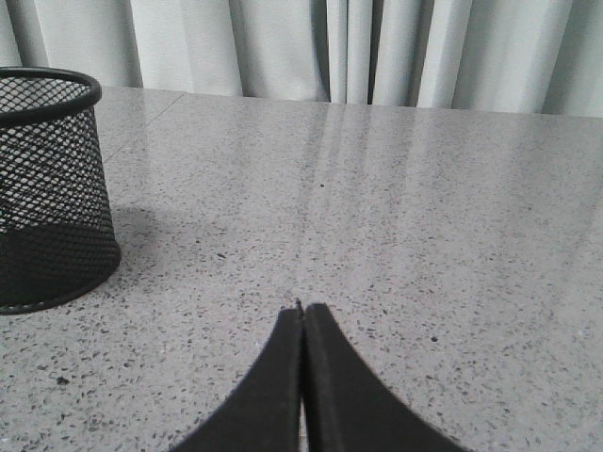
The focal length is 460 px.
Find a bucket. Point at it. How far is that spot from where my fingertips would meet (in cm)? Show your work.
Where the fingertips would meet: pixel (307, 341), depth ≈ 11.7 cm
Bucket: pixel (47, 187), depth ≈ 20.3 cm
Ahead = object depth - fingertip depth = 20.3 - 11.7 = 8.6 cm
Right of the fingertips ≈ -11.3 cm
Down from the fingertips ≈ -4.4 cm
Total distance = √(ahead² + right² + down²) = √(8.6² + (-11.3)² + (-4.4)²) = 14.9 cm
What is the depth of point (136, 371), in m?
0.194
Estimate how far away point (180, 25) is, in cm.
56.5
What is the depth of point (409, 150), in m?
0.448
